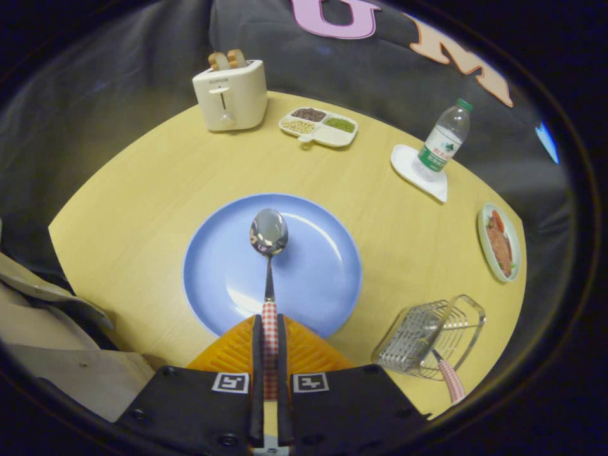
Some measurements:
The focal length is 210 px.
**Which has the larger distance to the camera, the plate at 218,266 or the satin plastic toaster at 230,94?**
The satin plastic toaster, it's more distant.

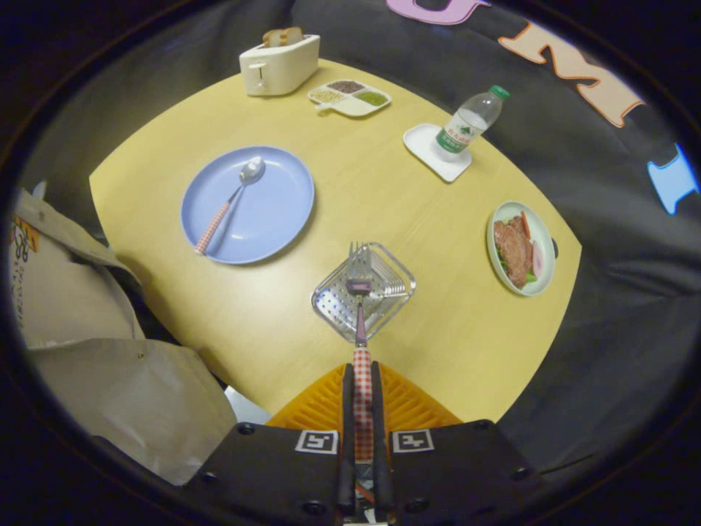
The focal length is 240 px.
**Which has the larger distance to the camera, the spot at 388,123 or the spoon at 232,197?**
The spot at 388,123, it's more distant.

